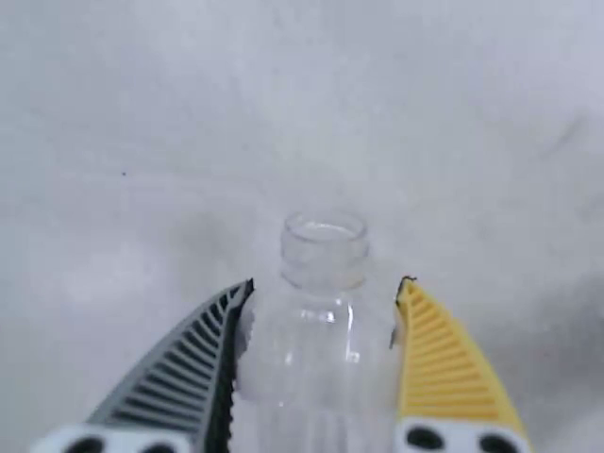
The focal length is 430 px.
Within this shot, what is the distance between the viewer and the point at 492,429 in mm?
80

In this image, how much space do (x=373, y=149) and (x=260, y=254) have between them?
5.0 centimetres

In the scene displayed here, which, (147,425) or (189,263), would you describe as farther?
(189,263)

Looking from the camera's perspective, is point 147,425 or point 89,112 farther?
point 89,112

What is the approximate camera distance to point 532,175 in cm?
13.6

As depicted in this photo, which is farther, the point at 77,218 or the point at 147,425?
the point at 77,218

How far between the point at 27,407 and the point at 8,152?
0.09 meters

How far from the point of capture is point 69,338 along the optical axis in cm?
14.7

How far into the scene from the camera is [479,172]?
0.14 metres

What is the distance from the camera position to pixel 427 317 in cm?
11.8

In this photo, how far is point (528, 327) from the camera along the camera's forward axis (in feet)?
0.48

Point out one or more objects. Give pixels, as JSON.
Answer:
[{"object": "clear bottle", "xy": [321, 330]}]

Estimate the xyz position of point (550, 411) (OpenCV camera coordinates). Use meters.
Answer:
(0.088, 0.065, 0.151)

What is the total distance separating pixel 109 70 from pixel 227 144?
0.04 metres

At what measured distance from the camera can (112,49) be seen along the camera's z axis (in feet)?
0.43

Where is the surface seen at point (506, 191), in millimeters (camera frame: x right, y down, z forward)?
(65, -12, 137)

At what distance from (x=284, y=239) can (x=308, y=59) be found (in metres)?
0.06

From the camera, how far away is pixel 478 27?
5.05 inches
